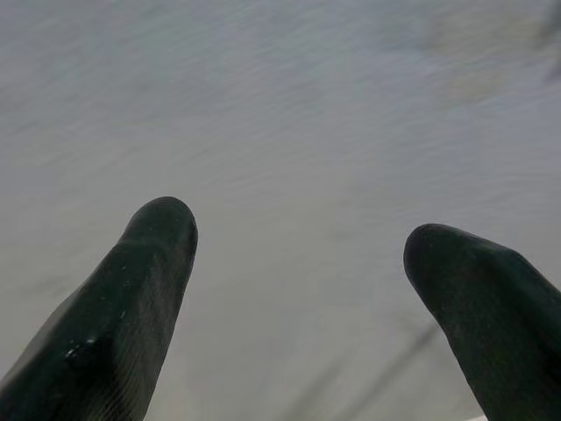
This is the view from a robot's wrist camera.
(1) From this vantage point, how far off is pixel (353, 248)? Write numbers in words.
Solution: twenty-four centimetres
(2) How far apart are pixel (361, 52) and pixel (353, 248) in real space, point to point? Write numbers in words.
Solution: thirteen centimetres
(3) What's the depth to pixel (539, 343)? Write numbers in words.
Solution: six centimetres
(4) need distance pixel (172, 21) to pixel (539, 343)
Write numbers in words.
Solution: fifteen centimetres
